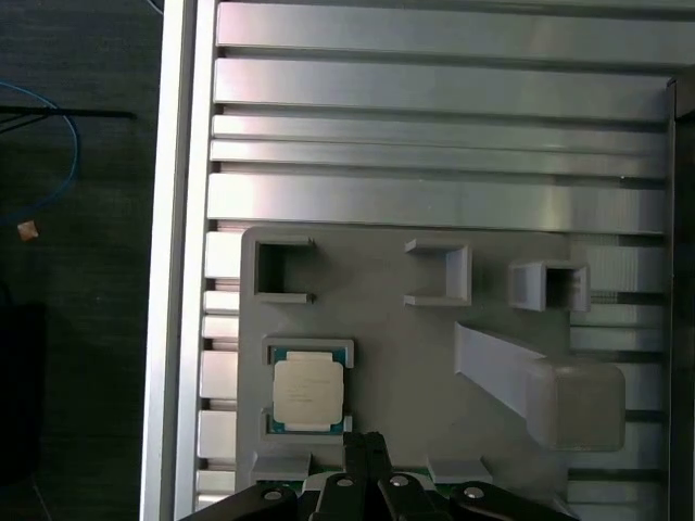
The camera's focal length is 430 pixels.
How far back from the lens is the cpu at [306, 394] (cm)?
26.4
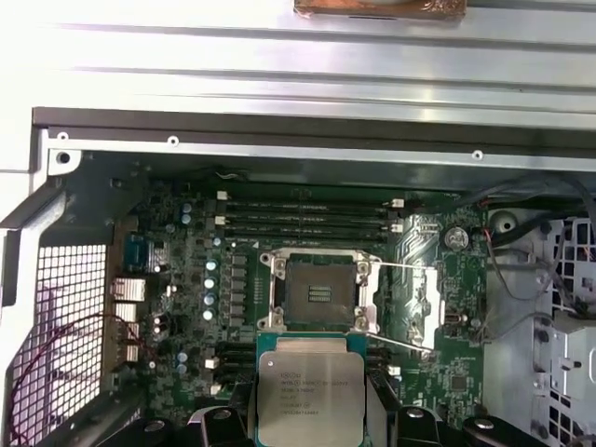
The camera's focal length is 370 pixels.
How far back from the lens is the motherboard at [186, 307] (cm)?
31.0
